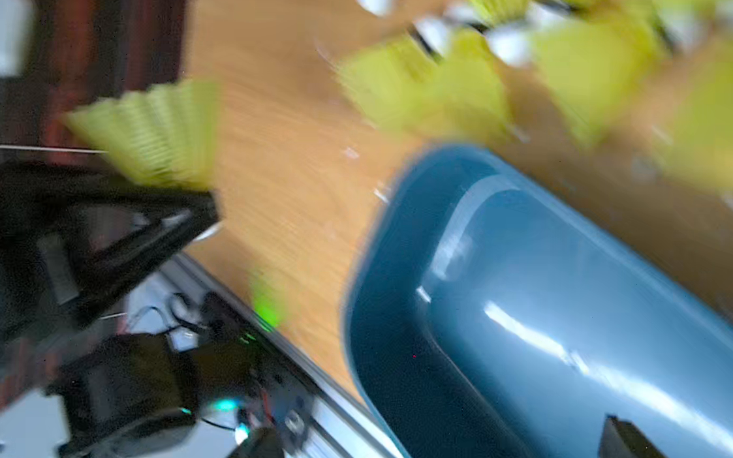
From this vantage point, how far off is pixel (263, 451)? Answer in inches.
3.9in
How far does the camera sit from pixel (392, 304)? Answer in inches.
12.3in
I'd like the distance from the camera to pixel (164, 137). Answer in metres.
0.213m
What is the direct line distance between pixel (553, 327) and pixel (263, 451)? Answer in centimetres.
20.0cm
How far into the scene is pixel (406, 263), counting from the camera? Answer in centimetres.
30.2cm
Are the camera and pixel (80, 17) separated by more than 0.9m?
No
